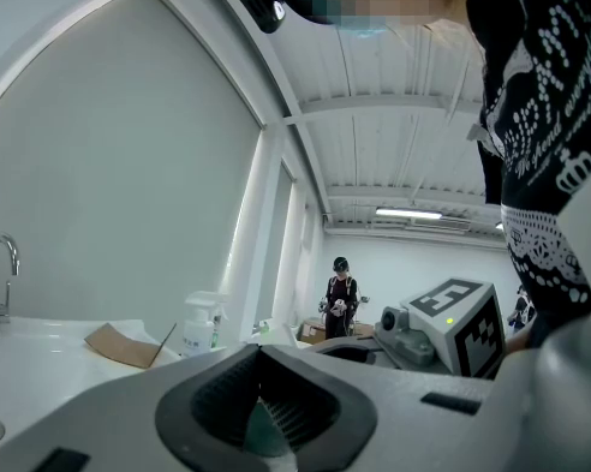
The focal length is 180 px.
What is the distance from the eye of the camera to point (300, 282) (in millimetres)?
2966

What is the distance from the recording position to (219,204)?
120.7cm

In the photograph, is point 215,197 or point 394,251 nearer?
point 215,197

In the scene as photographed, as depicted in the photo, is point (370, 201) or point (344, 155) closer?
point (344, 155)

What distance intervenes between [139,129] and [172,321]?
1.037m

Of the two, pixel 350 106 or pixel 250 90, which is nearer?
pixel 250 90

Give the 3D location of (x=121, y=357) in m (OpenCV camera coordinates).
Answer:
(-0.443, 0.312, 0.271)

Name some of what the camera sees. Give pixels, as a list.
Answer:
- person (341, 297)

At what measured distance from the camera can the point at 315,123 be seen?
1.975 m

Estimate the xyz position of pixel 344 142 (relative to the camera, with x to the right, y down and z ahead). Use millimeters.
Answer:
(640, -1191, 2231)

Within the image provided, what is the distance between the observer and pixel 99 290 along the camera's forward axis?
0.443 meters

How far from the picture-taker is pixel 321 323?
109.38 inches

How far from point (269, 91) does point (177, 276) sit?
170.4cm

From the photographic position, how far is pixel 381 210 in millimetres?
3100

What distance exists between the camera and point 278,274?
2.254 meters

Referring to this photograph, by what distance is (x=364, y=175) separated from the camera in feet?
9.336

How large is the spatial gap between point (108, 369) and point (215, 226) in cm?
105.1

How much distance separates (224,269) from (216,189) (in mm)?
604
